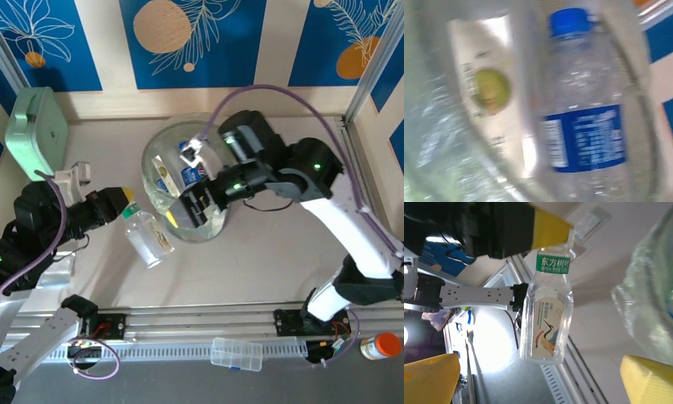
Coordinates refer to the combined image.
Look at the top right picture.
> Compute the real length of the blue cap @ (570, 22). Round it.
About 0.03 metres
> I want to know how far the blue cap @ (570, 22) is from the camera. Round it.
About 0.25 metres
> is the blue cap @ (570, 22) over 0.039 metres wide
No
